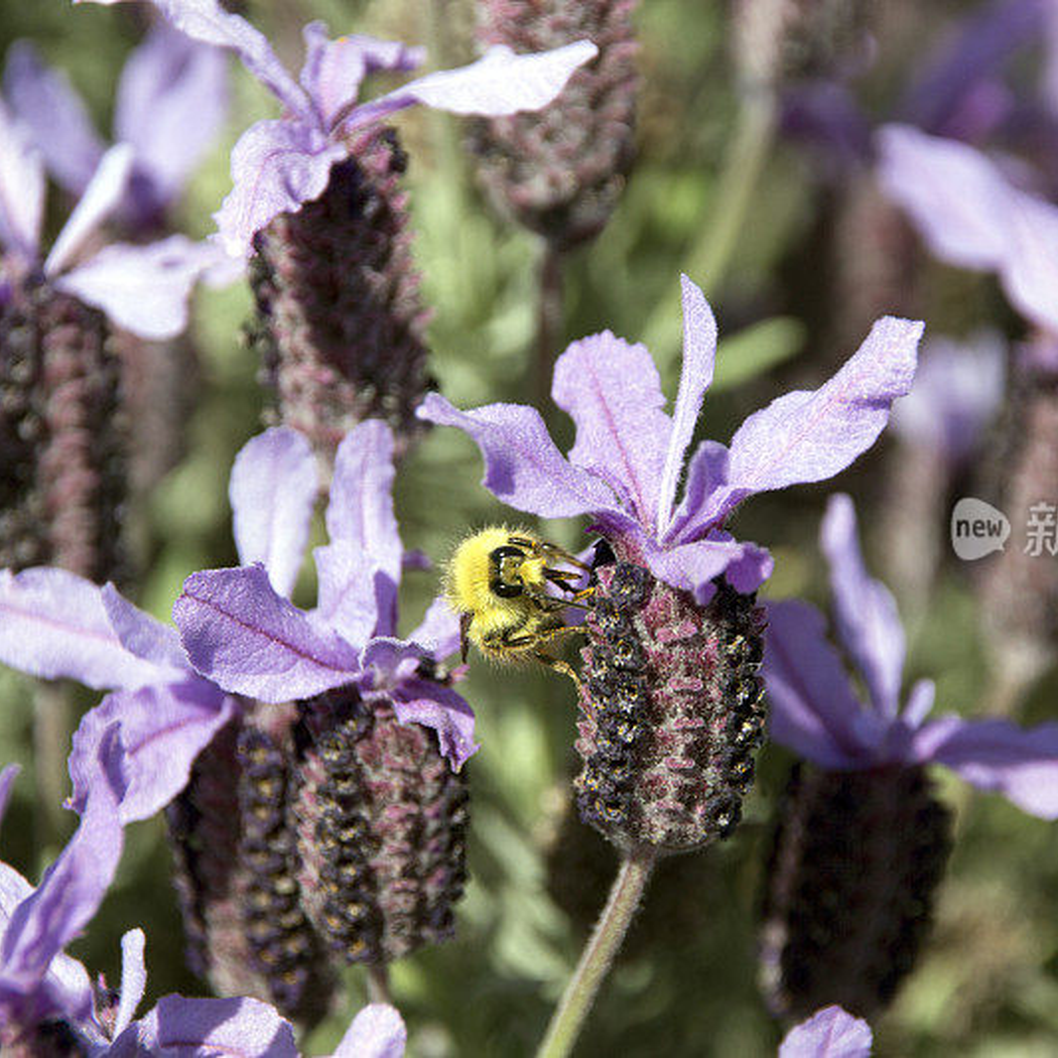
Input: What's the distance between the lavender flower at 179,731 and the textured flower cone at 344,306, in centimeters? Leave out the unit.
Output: 3.6
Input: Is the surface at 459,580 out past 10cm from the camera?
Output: Yes
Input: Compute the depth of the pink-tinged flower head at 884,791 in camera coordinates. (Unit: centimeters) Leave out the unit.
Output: 20.7
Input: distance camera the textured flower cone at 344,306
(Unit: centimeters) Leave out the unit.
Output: 20.3
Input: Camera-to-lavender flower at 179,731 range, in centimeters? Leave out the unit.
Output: 19.4
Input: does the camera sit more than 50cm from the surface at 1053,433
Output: No
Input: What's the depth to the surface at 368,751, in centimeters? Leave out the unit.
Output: 19.0
